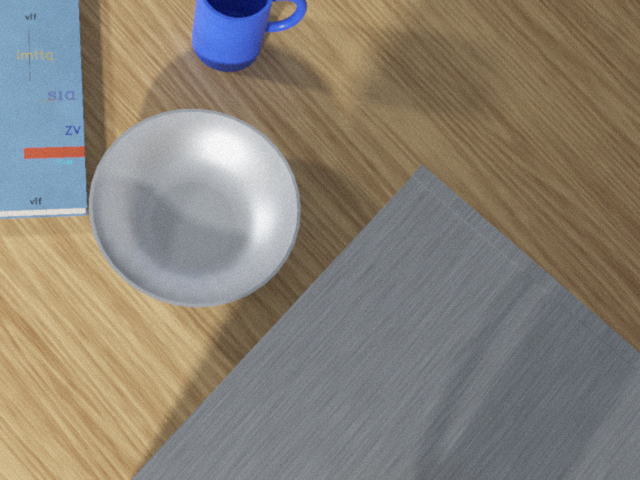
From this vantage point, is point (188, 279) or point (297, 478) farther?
point (188, 279)

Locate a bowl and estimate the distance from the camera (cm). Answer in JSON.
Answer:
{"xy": [194, 208], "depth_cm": 104.2}

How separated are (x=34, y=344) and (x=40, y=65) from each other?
257 mm

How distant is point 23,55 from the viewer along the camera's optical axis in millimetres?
1043

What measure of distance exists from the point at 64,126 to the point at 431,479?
499 mm

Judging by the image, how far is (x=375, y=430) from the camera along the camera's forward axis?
0.728 m

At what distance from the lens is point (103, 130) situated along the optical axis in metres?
1.055

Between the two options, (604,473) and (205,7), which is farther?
(205,7)

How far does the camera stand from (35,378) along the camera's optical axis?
97.4cm

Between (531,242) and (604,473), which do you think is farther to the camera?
(531,242)

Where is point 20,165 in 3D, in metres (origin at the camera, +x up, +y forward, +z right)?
(0.066, 1.010, -0.266)

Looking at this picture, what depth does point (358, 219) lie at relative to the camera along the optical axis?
1.069 metres

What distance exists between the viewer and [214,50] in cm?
105.9

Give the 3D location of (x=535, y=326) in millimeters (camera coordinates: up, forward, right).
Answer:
(-58, 768, 145)

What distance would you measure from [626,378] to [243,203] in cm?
41.6

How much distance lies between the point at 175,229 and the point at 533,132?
369 millimetres

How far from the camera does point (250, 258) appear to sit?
1.026 metres

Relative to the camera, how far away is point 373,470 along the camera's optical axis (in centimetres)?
72.0
